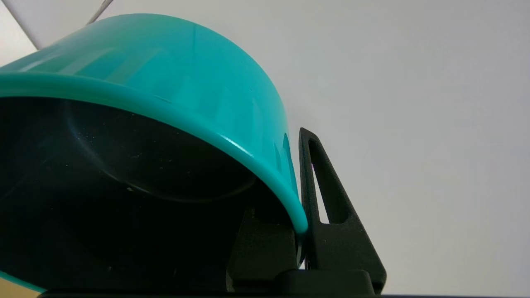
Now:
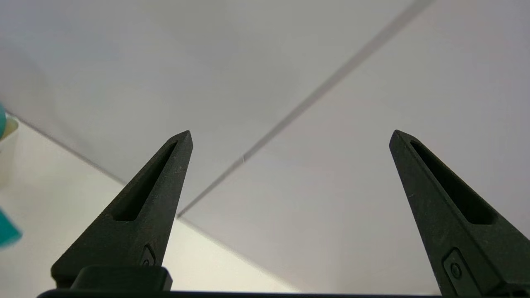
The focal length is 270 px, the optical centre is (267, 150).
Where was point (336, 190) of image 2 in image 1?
out of view
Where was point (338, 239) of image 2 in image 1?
out of view
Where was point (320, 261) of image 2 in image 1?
out of view
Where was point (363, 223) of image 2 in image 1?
out of view
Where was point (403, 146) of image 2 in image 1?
on the gripper
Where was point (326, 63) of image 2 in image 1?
out of view
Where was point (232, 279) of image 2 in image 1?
out of view
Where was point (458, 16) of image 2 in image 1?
out of view
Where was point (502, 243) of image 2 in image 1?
on the gripper
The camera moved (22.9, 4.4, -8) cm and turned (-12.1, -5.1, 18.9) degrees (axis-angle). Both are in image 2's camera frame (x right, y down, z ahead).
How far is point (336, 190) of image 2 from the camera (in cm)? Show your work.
In image 1: out of view, so can't triangulate
Depth: about 35.7 cm
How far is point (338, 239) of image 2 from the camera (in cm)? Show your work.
In image 1: out of view, so can't triangulate
Depth: about 42.7 cm
